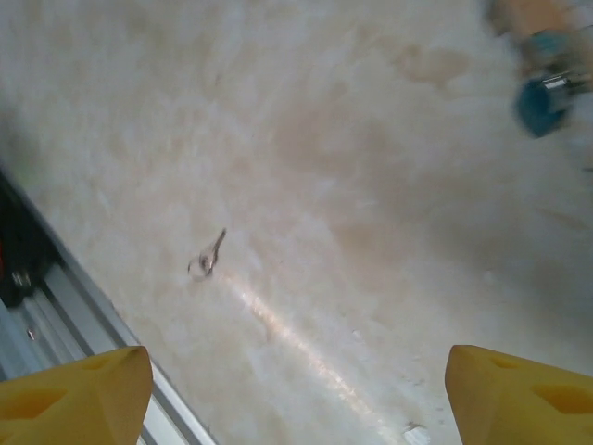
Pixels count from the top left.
Along the gripper's pointing direction, the small blue-teal padlock @ x=542, y=92 lies ahead of the fingertips by 4.4 in.
The in-plane displacement between the gripper axis and the small blue-teal padlock @ x=542, y=92 amounts to 4.6 in to the right and 2.2 in up.
The off-center distance of the grey metal rail @ x=56, y=314 from the gripper centerline is 8.2 in to the left.
Depth-wise, along the approach, the grey metal rail @ x=56, y=314 lies in front of the fingers by 7.1 in.
